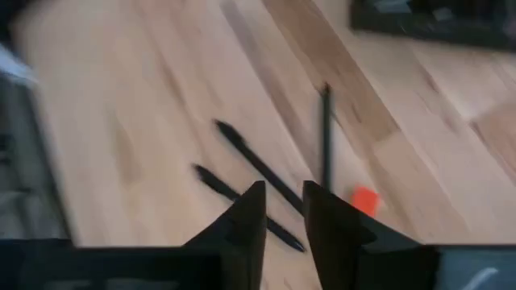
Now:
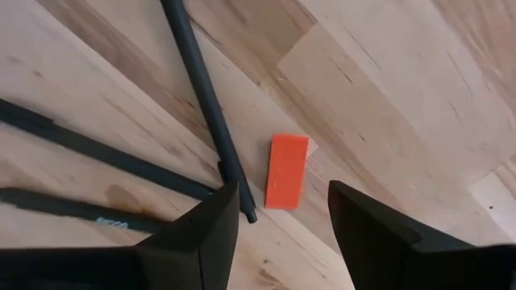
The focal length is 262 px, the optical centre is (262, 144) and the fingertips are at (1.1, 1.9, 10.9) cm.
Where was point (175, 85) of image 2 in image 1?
[313, 144]
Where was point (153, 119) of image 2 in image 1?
[294, 158]
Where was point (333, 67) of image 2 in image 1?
[408, 160]
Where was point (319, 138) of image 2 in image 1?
[389, 202]
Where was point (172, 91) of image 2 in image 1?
[310, 147]
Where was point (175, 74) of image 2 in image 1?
[316, 139]
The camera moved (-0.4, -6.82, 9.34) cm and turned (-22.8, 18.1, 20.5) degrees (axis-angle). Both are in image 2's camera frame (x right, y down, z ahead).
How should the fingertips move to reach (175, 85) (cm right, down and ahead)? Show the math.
In image 1: (313, 144)
Lens distortion: small
Without the rotation = (313, 144) rotated by (22.8, -18.1, -20.5) degrees = (207, 31)
Shift in y = 31 - 85 = -54 px
Pixels from centre = 31 - 144 = -113 px
Depth = (focal length · move down - pixels from centre · move ahead) / shift = (262 · (-6.82) - (-113) · 9.34) / (-54) = (-1786.84 - (-1055.42)) / (-54) = -731.42 / (-54) = 13.5 cm
Right of the camera = (x - centre x) · depth / focal length = (175 - 262) · 13.5 / 262 = -4.5 cm
Down from the camera = (y - centre y) · depth / focal length = (85 - 144) · 13.5 / 262 = -3.0 cm
From the fingertips = (right, down, depth) - fingertips = (-4.5, -3.0, 13.5) - (1.1, 1.9, 10.9) = (-5.6, -4.9, 2.6) cm
Between the fingers? no
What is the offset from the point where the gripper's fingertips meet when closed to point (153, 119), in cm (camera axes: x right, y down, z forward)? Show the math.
In image 1: (294, 158)
Lens distortion: small
Without the rotation = (294, 158) rotated by (22.8, -18.1, -20.5) degrees = (194, 53)
Shift in y = 53 - 119 = -66 px
Pixels from centre = 53 - 144 = -91 px
Depth = (focal length · move down - pixels from centre · move ahead) / shift = (262 · (-6.82) - (-91) · 9.34) / (-66) = (-1786.84 - (-849.94)) / (-66) = -936.9 / (-66) = 14.2 cm
Right of the camera = (x - centre x) · depth / focal length = (153 - 262) · 14.2 / 262 = -5.9 cm
Down from the camera = (y - centre y) · depth / focal length = (119 - 144) · 14.2 / 262 = -1.4 cm
From the fingertips = (right, down, depth) - fingertips = (-5.9, -1.4, 14.2) - (1.1, 1.9, 10.9) = (-7.0, -3.3, 3.3) cm
Between the fingers? no
